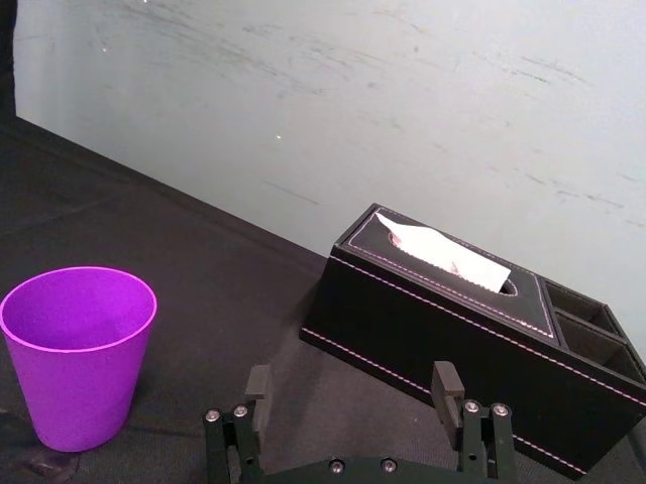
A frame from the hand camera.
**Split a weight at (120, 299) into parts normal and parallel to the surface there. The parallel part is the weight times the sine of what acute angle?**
86 deg.

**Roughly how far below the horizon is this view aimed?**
26 deg.

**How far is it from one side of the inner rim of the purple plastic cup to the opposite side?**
60 millimetres.

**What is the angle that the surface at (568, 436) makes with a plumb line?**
2 deg.

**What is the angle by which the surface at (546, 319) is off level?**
1 deg.

